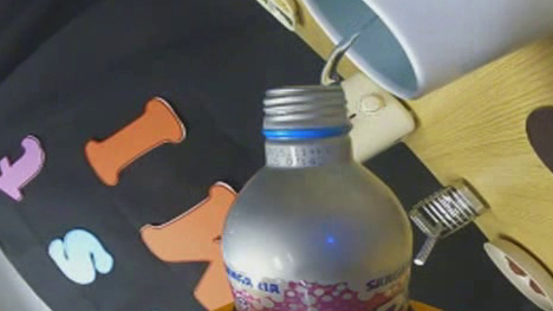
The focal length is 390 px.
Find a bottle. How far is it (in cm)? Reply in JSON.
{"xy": [317, 238], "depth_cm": 10.1}
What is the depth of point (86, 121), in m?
0.745
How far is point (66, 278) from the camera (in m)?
0.812
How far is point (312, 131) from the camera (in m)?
0.107
